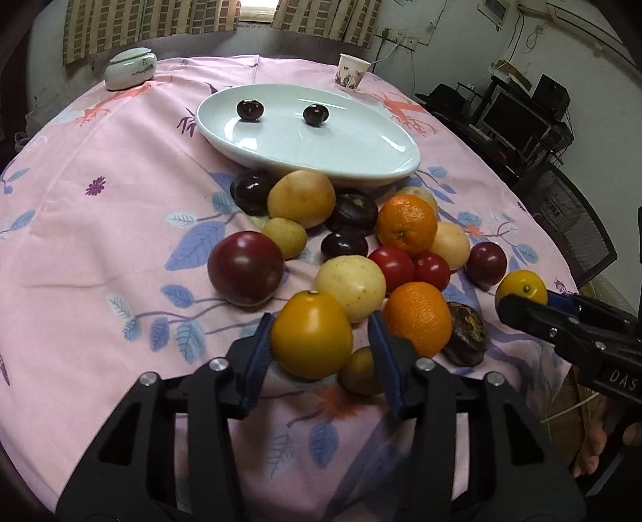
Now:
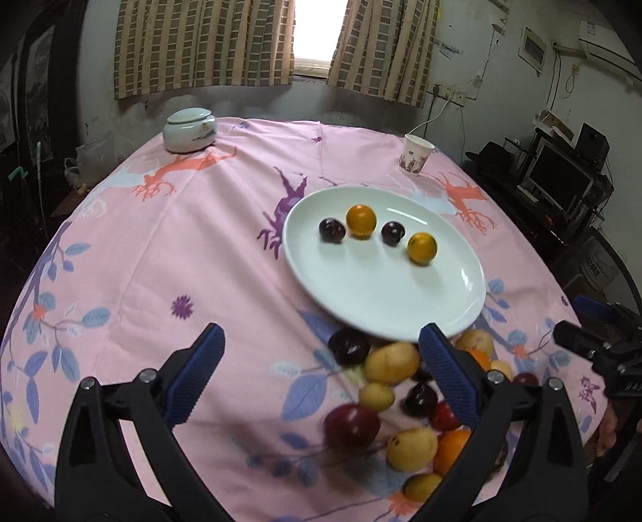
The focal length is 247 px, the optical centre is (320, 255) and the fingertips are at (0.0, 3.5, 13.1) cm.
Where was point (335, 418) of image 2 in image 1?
[220, 249]
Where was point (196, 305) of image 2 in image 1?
[108, 182]
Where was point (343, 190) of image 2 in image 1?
[266, 86]
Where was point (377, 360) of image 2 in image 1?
[279, 187]
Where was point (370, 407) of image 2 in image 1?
[268, 239]
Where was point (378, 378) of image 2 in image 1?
[282, 212]
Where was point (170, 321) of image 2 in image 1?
[82, 199]
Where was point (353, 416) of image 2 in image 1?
[241, 243]
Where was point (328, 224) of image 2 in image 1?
[246, 102]
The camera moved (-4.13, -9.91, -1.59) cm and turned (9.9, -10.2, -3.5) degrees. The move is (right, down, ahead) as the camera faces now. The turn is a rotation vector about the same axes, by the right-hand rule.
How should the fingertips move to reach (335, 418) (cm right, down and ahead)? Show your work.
Match in image 1: (220, 249)
Lens distortion: too large to triangulate
Estimated depth ~ 14.2 cm
Right of the camera ~ 1.0 cm
Down from the camera ~ 11.2 cm
From the fingertips = (right, down, depth) - fingertips = (1.0, 11.2, 14.2) - (0.0, 3.5, 13.1) = (1.0, 7.7, 1.1) cm
Between the fingers? no
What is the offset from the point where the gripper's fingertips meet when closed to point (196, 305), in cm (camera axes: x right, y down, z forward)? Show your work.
Match in image 1: (108, 182)
Lens distortion: too large to triangulate
Estimated depth ~ 21.9 cm
Right of the camera ~ -12.4 cm
Down from the camera ~ 5.0 cm
From the fingertips = (right, down, depth) - fingertips = (-12.4, 5.0, 21.9) - (0.0, 3.5, 13.1) = (-12.4, 1.5, 8.8) cm
Between the fingers? no
